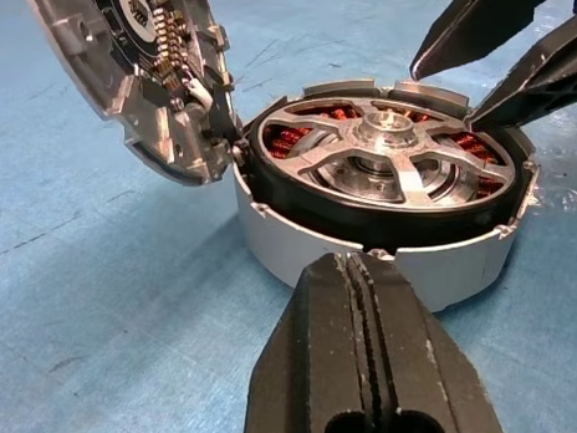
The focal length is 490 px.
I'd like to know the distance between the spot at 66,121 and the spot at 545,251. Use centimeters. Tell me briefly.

Roughly 21.9 centimetres in a straight line.

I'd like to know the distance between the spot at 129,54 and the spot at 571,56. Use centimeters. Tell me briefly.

Roughly 12.0 centimetres in a straight line.

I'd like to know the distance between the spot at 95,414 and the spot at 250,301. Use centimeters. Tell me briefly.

Roughly 5.2 centimetres in a straight line.

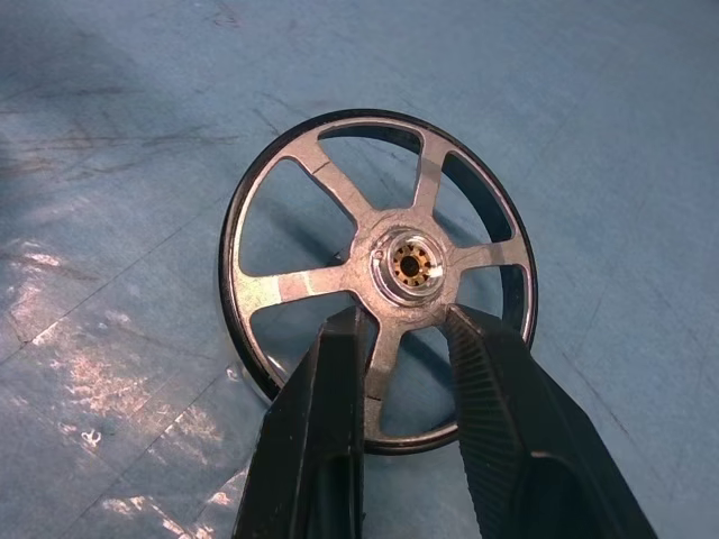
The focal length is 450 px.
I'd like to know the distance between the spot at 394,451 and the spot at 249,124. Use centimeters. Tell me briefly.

Roughly 11.2 centimetres in a straight line.

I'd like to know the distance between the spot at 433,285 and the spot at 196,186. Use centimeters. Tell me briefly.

Roughly 7.8 centimetres in a straight line.

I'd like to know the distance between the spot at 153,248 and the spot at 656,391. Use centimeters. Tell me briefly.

Roughly 16.5 centimetres in a straight line.

